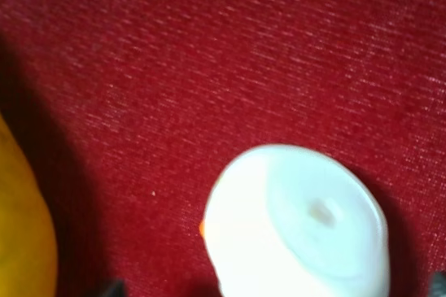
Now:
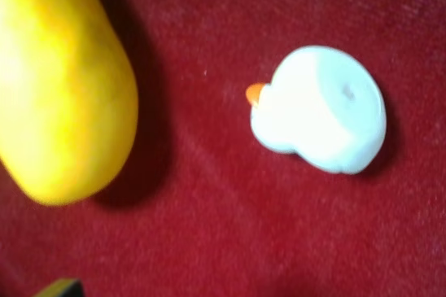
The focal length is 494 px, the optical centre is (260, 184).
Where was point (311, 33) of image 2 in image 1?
[296, 128]
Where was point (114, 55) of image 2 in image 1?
[5, 191]
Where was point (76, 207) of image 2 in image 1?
out of view
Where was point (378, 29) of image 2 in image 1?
[393, 115]
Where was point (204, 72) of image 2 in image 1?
[152, 193]
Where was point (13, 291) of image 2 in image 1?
out of view
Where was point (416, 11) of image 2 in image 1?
out of view
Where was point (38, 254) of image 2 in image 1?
out of view
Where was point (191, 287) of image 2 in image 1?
out of view
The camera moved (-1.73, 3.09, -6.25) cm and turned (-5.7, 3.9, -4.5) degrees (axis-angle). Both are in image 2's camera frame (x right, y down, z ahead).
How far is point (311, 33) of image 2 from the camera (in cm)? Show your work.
Match in image 1: (296, 128)
Lens distortion: small
Without the rotation = (296, 128) rotated by (5.7, -3.9, 4.5) degrees = (269, 79)
Disparity in y = 79 - 33 = 46 px
Pixels from centre = 79 - 184 = -105 px
Depth = (focal length * move down - pixels from centre * move ahead) / disparity = (494 * 3.09 - (-105) * (-6.25)) / 46 = (1526.46 - 656.25) / 46 = 870.21 / 46 = 18.9 cm
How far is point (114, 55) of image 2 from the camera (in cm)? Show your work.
Match in image 1: (5, 191)
Lens distortion: small
Without the rotation = (5, 191) rotated by (5.7, -3.9, 4.5) degrees = (-39, 119)
Disparity in x = -39 - 114 = -153 px
Pixels from centre = -39 - 260 = -299 px
Depth = (focal length * move right - pixels from centre * move ahead) / disparity = (494 * (-1.73) - (-299) * (-6.25)) / (-153) = (-854.62 - 1868.75) / (-153) = -2723.37 / (-153) = 17.8 cm
